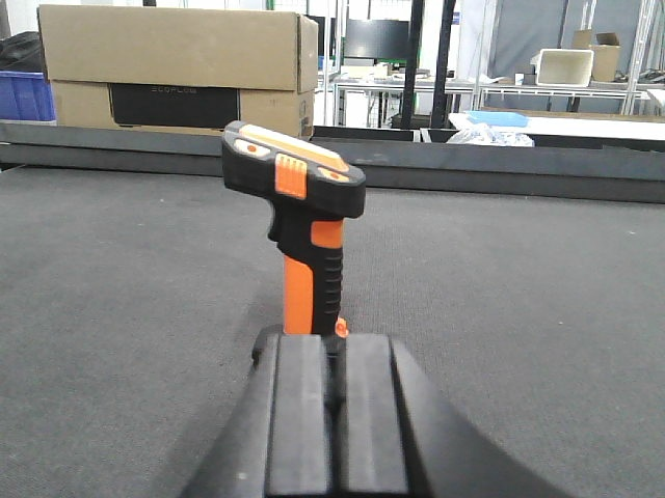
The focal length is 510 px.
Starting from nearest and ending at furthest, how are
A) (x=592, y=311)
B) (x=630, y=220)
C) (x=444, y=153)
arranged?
(x=592, y=311), (x=630, y=220), (x=444, y=153)

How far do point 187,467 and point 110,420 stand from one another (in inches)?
2.83

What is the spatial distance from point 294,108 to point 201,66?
184 millimetres

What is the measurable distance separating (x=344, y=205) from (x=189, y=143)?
69.9 centimetres

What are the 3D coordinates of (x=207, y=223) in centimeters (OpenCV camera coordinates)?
(-17.6, -1.3, 72.7)

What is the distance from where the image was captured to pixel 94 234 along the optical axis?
2.209 feet

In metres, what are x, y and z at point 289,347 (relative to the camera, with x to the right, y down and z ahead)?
(-0.009, 0.024, 0.108)

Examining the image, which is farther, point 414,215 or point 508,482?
point 414,215

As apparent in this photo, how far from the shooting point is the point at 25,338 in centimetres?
43.3

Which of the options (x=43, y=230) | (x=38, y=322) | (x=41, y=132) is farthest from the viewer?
(x=41, y=132)

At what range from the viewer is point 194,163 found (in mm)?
985

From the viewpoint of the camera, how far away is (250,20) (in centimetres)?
91.2

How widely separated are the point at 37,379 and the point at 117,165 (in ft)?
2.287

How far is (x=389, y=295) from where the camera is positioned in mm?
531

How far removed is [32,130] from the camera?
99.3 centimetres

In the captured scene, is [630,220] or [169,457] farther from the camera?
[630,220]

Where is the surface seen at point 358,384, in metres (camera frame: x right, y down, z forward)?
(0.005, 0.028, 0.095)

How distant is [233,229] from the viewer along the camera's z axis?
70.7 cm

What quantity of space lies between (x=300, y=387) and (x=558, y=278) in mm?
548

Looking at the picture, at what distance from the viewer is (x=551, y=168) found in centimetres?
89.1

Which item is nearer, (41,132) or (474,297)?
(474,297)

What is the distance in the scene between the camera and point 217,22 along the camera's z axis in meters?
0.917

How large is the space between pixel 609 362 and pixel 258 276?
343mm
